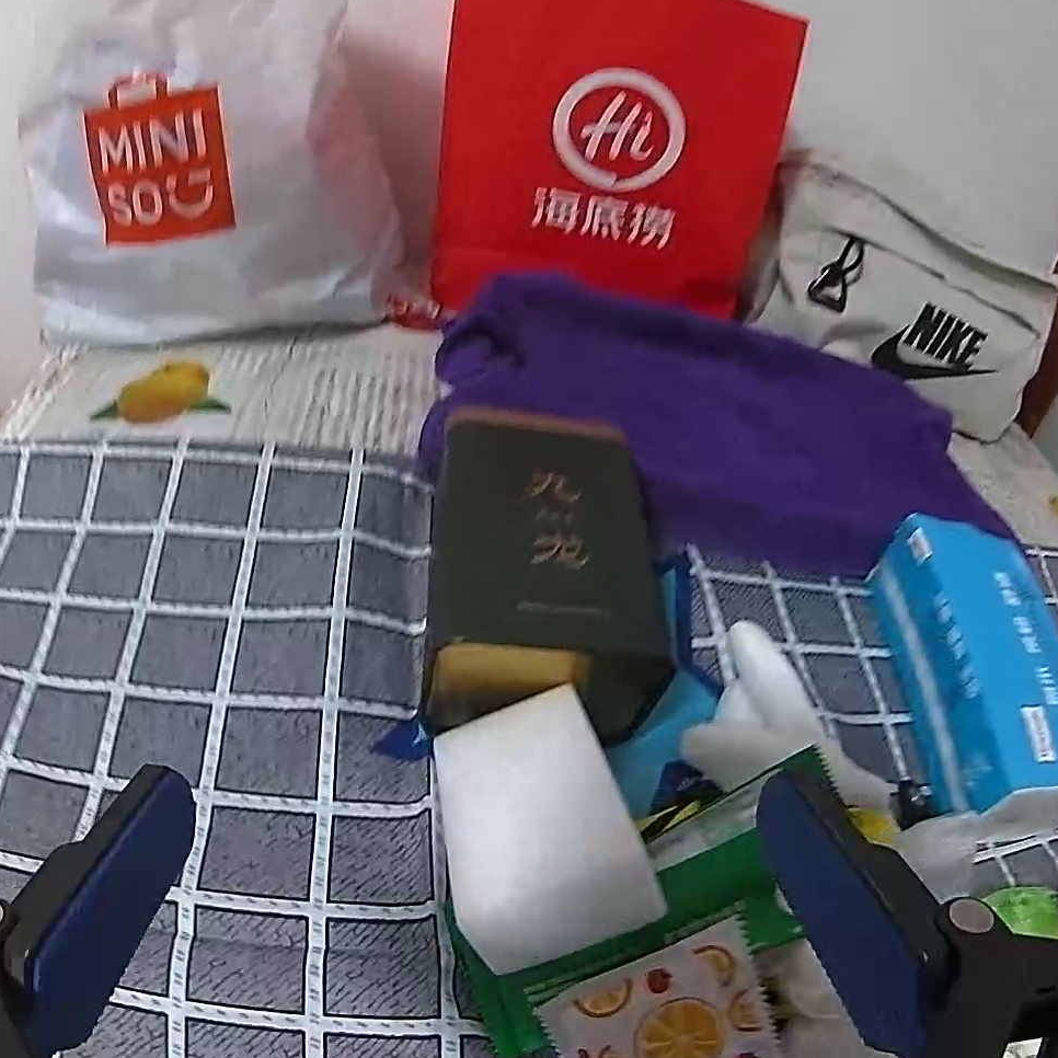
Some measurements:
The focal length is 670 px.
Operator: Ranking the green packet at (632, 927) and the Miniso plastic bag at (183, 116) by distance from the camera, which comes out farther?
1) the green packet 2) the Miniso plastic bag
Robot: 2)
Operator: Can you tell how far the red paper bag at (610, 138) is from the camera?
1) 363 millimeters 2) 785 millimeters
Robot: 1)
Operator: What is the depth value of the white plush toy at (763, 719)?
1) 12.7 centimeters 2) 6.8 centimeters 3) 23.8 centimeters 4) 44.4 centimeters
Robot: 3)
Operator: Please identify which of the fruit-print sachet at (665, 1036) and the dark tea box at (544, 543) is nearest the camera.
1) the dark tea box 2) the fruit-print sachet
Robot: 2)
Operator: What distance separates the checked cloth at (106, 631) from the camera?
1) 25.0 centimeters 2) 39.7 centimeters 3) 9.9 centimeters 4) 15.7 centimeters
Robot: 1)
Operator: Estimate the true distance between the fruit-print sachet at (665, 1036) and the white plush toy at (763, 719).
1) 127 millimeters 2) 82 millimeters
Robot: 1)
